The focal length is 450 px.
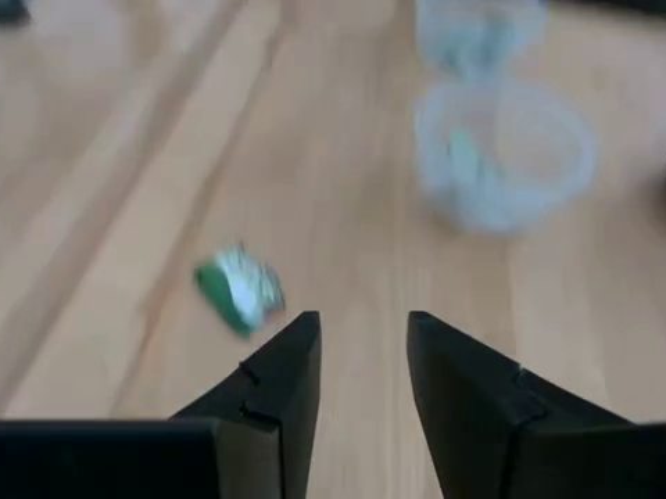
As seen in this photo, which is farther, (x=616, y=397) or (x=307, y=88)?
(x=307, y=88)

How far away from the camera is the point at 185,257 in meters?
0.25

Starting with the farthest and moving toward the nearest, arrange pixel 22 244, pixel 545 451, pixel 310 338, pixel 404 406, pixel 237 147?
pixel 237 147, pixel 22 244, pixel 404 406, pixel 310 338, pixel 545 451

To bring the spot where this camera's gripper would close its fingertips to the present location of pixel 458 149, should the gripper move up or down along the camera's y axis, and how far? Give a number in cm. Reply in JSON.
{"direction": "up", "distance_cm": 7.7}

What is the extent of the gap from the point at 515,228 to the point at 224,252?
18.5 cm

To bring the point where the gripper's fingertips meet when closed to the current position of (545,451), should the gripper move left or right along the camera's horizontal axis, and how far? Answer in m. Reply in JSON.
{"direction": "right", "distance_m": 0.018}

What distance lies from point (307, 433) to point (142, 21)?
41.9cm

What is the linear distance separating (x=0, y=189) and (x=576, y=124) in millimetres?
417

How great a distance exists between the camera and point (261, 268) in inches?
9.79

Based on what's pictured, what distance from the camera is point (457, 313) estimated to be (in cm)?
25.1

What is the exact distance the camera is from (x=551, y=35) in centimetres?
45.9

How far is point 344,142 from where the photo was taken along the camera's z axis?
0.32m

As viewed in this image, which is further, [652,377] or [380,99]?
[380,99]

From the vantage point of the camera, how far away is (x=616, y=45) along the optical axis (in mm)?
463

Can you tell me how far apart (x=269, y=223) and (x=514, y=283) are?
15.0cm

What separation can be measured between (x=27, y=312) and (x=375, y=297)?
0.18m

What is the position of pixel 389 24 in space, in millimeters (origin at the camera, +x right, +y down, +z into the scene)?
(54, -218, 434)

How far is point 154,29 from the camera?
0.38 metres

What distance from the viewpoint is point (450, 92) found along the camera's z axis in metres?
0.30

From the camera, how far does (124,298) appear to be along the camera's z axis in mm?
231

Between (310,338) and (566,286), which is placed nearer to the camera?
(310,338)

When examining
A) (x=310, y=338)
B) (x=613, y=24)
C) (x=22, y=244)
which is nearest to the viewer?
(x=310, y=338)

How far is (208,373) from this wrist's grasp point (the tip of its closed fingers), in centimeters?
13.1

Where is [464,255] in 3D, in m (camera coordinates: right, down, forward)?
(0.079, 0.004, 0.275)

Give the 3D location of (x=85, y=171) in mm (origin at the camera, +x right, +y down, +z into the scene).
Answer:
(-157, -50, 278)

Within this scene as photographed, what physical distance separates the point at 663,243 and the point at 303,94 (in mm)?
275

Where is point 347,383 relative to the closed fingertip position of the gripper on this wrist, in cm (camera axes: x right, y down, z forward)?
(0.0, 4.7, 11.2)
